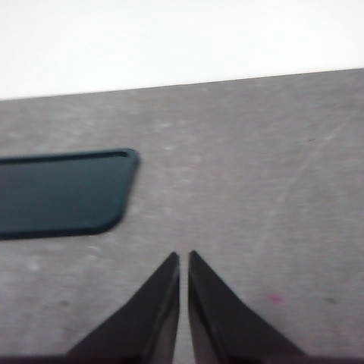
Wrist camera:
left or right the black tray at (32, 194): left
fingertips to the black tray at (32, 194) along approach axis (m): 0.262
